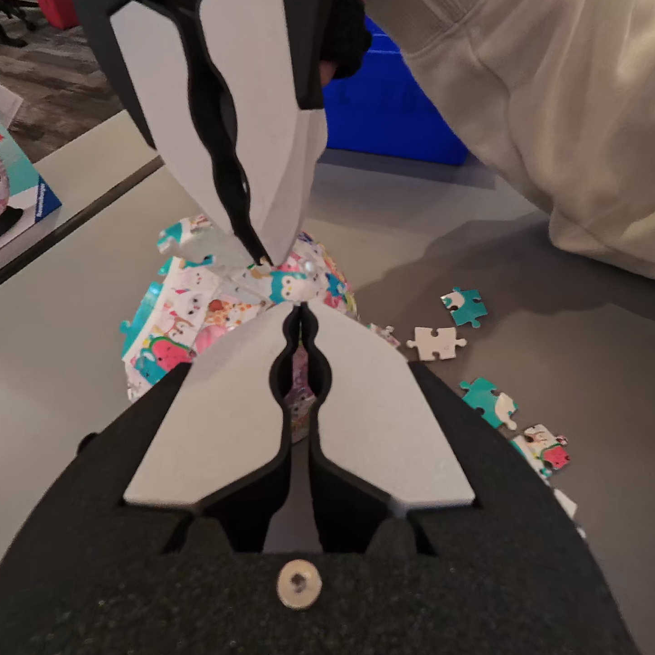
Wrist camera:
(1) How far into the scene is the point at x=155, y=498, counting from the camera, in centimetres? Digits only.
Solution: 6.1
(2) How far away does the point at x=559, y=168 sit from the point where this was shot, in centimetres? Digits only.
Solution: 22.8
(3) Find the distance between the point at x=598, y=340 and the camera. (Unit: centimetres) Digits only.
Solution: 26.4
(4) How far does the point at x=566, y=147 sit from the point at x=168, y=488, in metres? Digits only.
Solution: 0.263
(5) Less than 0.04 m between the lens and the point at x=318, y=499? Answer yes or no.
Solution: no
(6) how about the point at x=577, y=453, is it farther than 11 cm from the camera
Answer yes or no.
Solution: yes
